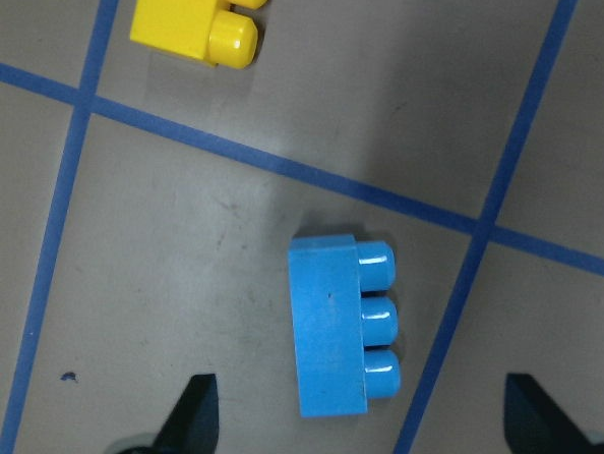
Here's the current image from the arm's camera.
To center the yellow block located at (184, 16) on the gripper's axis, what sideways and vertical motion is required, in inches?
Shift 3.3 in left and 5.6 in up.

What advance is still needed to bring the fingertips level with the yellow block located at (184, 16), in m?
About 0.085 m.

